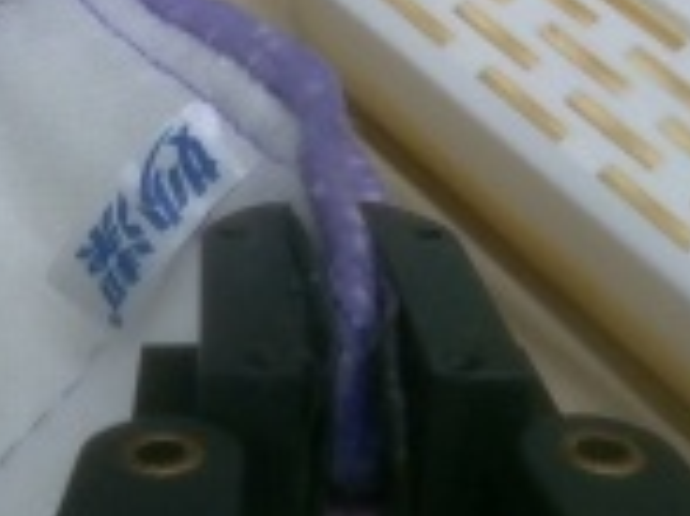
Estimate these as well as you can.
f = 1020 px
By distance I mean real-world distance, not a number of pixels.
1. How far would I have to move to get from the spot at (x=513, y=396) to the spot at (x=49, y=129) in a straight line? A rough figure will do.
Just about 6 cm.
2. Given the spot at (x=49, y=129) and the spot at (x=542, y=462), return the one farther from the camera.
The spot at (x=49, y=129).
3. How far does the spot at (x=204, y=16) lie from the point of view of this shot? A rough figure will do.
Close to 10 cm.
